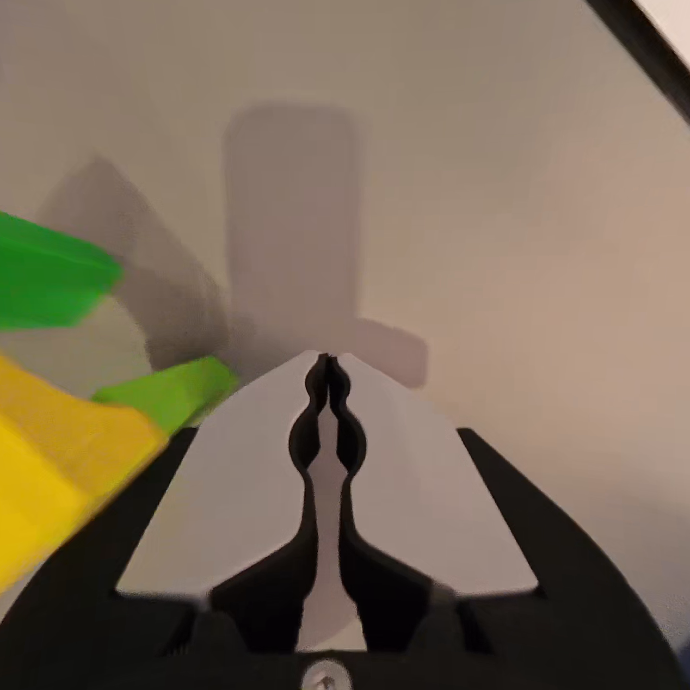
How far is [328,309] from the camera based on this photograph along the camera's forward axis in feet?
0.563

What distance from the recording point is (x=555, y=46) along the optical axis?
0.176 meters

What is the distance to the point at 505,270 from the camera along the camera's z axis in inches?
7.02

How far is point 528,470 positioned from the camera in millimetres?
184

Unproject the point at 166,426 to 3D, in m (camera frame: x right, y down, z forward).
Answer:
(-0.040, 0.019, 0.095)

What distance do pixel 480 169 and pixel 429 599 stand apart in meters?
0.158

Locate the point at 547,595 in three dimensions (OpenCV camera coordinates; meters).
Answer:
(0.030, 0.037, 0.062)

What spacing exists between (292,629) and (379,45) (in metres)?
0.229

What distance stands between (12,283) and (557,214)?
0.605 feet

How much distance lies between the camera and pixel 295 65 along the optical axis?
16.6cm

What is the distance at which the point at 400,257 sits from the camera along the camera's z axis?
17.4 centimetres

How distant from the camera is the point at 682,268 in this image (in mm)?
186

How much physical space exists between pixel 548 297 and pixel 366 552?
0.147 metres

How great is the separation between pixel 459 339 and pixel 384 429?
9.3 centimetres

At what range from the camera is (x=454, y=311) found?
17.7cm

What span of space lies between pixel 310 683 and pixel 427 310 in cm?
14.3

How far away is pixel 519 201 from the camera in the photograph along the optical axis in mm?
177

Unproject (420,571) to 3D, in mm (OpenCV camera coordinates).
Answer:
(11, 35, 64)
